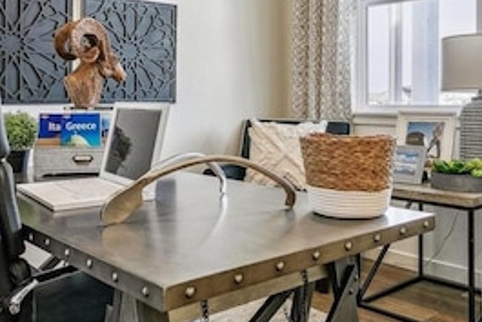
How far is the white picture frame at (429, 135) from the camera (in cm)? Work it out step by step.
Endpoints: (395, 133), (455, 133)
Actual size ≈ 31.5 cm
Size in pixels = 455 − 395 = 60 px
Focal length ≈ 580 px
Depth = focal length × actual size ÷ size in pixels = 580 × 31.5 ÷ 60 = 304.5 cm
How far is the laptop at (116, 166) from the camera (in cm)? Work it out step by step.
Endpoints: (45, 208), (168, 108)
Actual size ≈ 41.3 cm
Size in pixels = √((168 − 45)² + (208 − 108)²) = 159 px
Depth = focal length × actual size ÷ size in pixels = 580 × 41.3 ÷ 159 = 150.7 cm
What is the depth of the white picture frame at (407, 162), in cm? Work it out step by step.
Endpoints: (409, 145), (409, 184)
Actual size ≈ 20.1 cm
Size in pixels = 184 − 145 = 39 px
Depth = focal length × actual size ÷ size in pixels = 580 × 20.1 ÷ 39 = 298.9 cm
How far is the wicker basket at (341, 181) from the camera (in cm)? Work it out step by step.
Endpoints: (304, 172), (392, 172)
Actual size ≈ 18.6 cm
Size in pixels = 392 − 304 = 88 px
Depth = focal length × actual size ÷ size in pixels = 580 × 18.6 ÷ 88 = 122.6 cm
